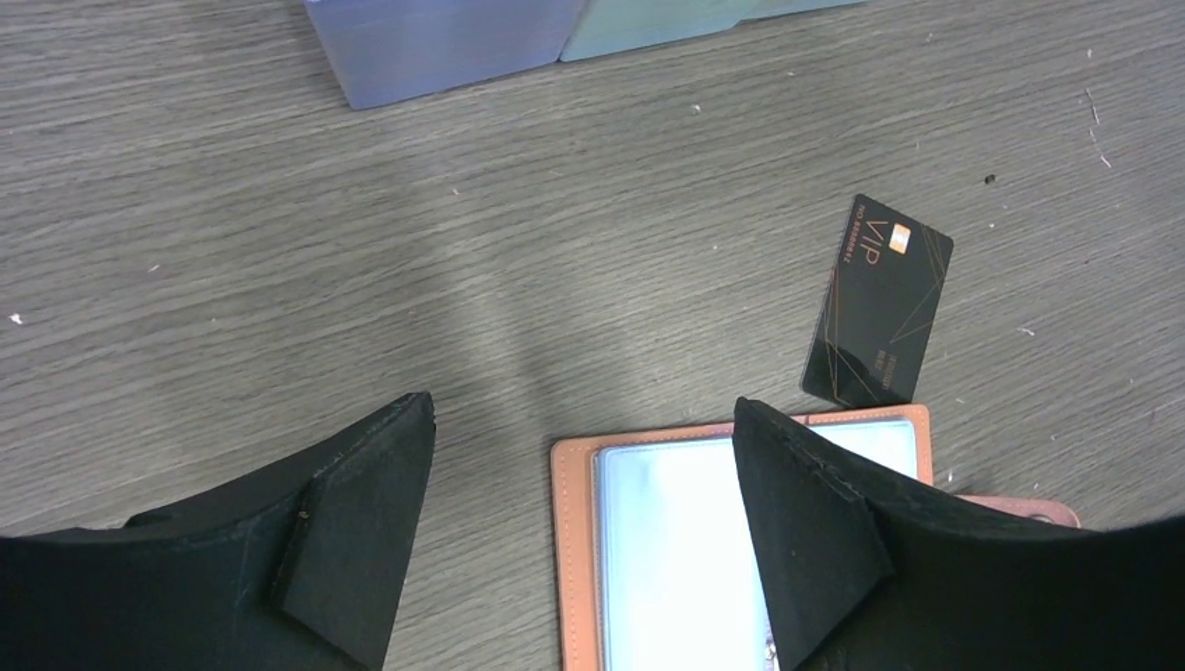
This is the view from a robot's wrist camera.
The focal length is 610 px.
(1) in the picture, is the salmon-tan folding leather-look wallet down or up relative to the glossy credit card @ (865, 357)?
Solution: Down
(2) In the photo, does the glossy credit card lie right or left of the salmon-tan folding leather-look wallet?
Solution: Right
